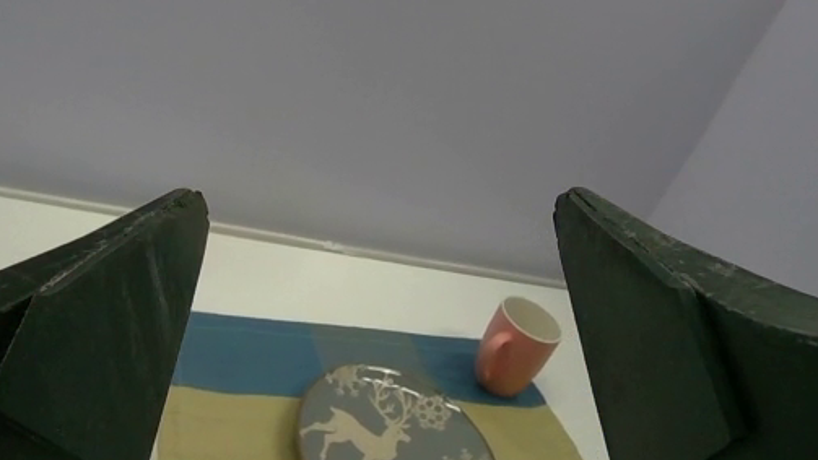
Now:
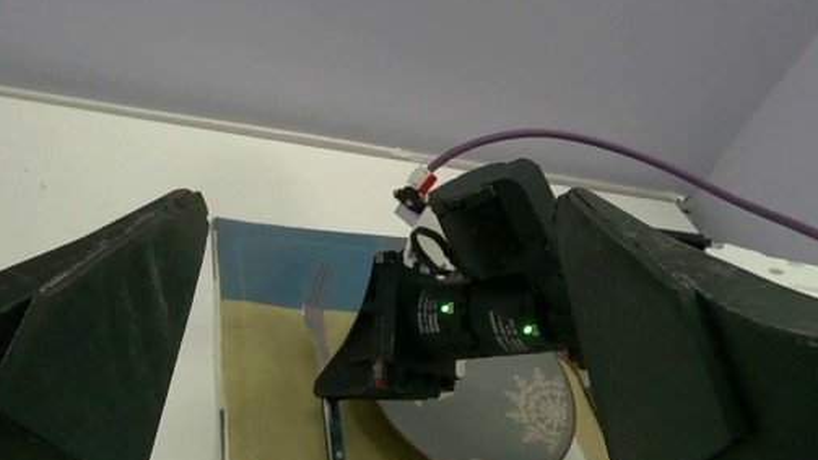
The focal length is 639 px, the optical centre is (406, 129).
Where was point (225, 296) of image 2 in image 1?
hidden
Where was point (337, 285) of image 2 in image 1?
[272, 371]
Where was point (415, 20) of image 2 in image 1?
[349, 120]
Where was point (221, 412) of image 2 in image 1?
out of view
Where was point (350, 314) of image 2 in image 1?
[285, 399]
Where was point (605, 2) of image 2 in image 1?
[519, 107]
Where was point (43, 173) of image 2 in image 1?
out of view
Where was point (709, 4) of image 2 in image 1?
[609, 110]
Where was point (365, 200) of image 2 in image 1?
[298, 290]
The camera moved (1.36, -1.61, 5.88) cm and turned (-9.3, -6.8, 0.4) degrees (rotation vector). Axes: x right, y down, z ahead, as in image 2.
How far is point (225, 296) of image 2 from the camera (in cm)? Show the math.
Match in image 1: hidden, so can't triangulate
Estimated depth ≈ 57.3 cm
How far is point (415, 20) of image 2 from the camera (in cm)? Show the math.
Match in image 1: (349, 120)
Lens distortion: small
Without the rotation = (349, 120) rotated by (9.3, 6.8, -0.4) degrees = (424, 15)
Parallax in x = 424 − 415 = 9 px, too small to triangulate
Estimated depth ≈ 78.2 cm
